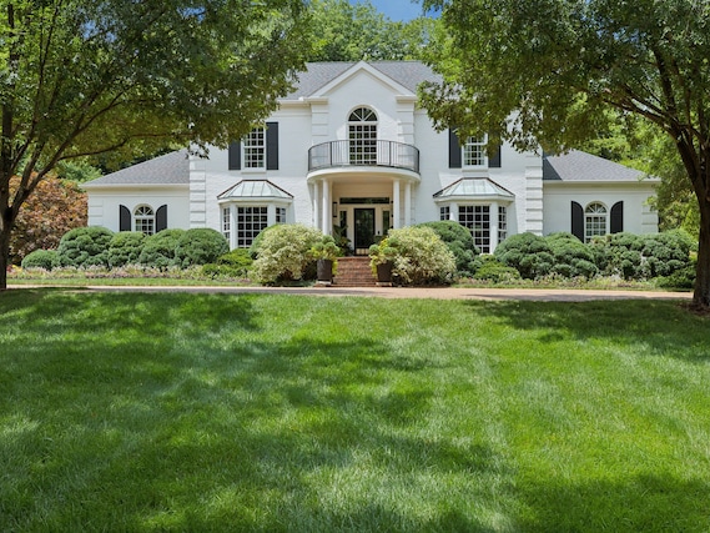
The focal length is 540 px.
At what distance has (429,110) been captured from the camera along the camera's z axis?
416 inches

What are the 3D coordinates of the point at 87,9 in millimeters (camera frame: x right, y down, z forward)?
(-4334, -4172, 8702)

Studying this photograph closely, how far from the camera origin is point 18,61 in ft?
31.5

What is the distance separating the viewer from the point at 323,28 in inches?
1284

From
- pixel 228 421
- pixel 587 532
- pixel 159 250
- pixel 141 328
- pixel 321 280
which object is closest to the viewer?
pixel 587 532

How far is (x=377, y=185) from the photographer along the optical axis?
845 inches

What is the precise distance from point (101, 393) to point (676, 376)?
5.54 metres

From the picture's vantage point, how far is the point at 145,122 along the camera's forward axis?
10.7 m

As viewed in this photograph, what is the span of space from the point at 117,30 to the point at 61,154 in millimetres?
3437

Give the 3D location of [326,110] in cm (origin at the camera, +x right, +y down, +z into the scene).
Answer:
(-111, -602, 2076)

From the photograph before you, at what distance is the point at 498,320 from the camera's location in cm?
804

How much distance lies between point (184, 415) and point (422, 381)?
88.1 inches

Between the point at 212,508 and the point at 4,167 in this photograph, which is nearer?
the point at 212,508

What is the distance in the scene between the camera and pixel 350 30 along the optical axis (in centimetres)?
3491

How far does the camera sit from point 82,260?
19.4 metres

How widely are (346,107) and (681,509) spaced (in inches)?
763

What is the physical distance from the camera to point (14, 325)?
730 cm

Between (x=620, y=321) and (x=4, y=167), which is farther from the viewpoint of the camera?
(x=4, y=167)

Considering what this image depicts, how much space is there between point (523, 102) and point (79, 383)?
845 cm

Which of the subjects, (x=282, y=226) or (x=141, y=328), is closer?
(x=141, y=328)

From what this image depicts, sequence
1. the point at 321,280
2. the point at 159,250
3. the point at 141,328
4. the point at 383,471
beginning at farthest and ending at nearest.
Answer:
1. the point at 159,250
2. the point at 321,280
3. the point at 141,328
4. the point at 383,471

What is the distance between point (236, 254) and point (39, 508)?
16233 mm

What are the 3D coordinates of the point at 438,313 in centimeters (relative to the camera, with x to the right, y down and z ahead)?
(131, 74, 844)
